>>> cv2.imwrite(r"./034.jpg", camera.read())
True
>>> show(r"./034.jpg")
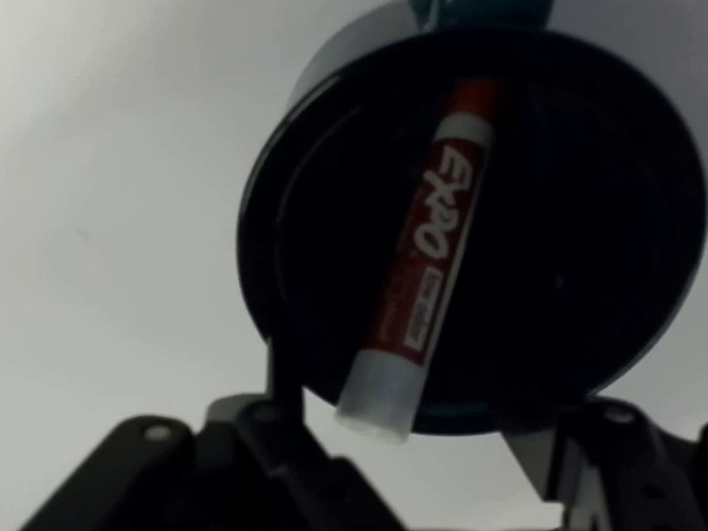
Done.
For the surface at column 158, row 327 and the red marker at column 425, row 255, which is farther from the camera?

surface at column 158, row 327

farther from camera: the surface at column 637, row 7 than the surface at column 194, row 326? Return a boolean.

False

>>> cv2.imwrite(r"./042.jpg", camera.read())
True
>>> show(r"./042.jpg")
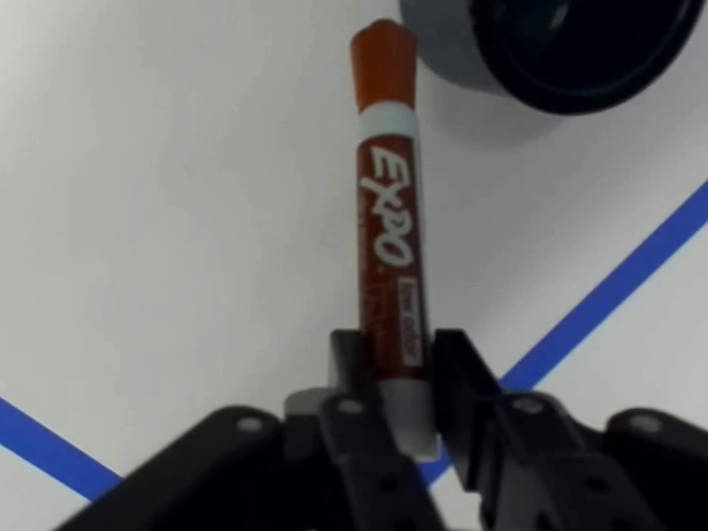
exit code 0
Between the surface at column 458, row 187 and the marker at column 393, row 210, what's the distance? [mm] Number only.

216

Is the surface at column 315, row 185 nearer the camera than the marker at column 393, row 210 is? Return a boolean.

False

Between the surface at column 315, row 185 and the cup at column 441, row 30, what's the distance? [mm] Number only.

99

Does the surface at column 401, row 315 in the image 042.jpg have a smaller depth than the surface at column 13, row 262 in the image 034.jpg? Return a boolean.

True

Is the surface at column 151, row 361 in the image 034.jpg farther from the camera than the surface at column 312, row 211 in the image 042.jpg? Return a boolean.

False

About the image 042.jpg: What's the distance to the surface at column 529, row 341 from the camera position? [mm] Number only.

453

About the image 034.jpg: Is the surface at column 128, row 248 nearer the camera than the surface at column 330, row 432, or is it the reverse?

surface at column 128, row 248

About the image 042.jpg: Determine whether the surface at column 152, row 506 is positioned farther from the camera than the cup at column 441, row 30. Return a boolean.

False

